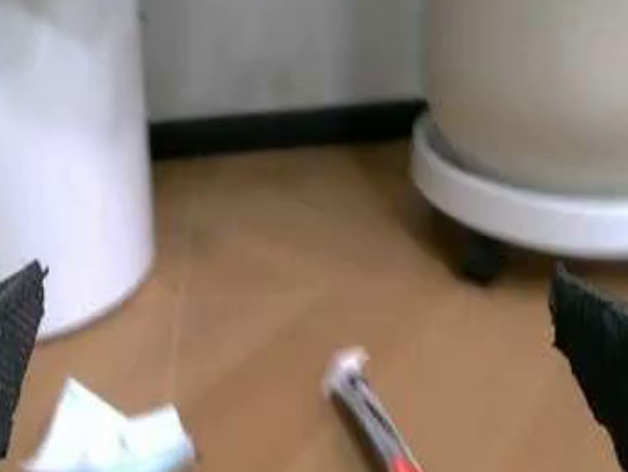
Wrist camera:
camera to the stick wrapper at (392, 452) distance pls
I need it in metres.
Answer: 0.540 m
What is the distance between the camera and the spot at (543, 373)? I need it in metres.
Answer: 0.694 m
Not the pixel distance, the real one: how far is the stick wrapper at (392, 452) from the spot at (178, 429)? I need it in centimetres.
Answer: 21.1 cm
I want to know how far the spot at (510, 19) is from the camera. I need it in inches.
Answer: 28.3 in
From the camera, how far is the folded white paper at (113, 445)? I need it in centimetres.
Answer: 56.4 cm
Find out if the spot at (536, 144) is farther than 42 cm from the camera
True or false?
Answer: true
